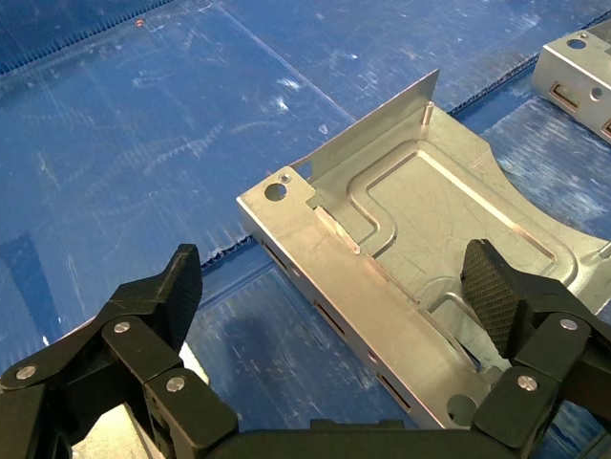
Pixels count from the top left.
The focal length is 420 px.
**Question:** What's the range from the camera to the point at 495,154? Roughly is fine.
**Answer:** 20 cm

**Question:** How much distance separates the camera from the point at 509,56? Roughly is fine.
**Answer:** 24 cm

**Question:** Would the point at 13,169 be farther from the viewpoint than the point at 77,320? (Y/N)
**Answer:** Y

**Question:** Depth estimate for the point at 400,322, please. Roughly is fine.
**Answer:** 13 cm

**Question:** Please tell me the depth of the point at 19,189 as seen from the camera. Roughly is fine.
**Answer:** 22 cm

